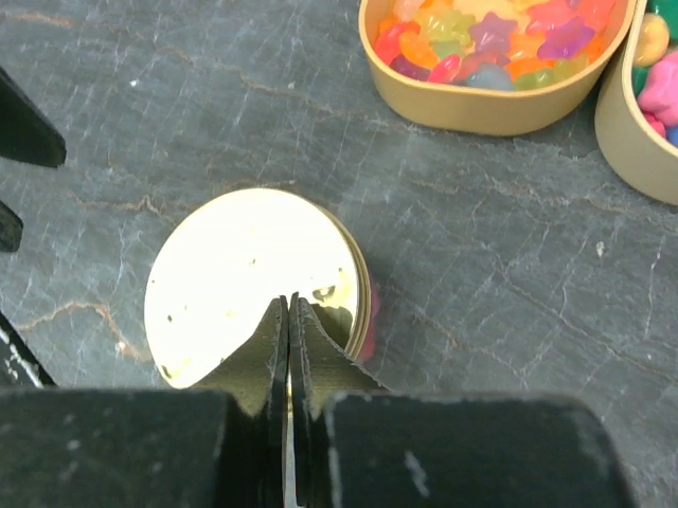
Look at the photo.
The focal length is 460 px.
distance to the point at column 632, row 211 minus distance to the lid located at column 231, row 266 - 40mm
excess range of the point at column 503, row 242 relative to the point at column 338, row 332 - 62mm
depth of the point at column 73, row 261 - 255mm
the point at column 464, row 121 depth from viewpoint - 202mm
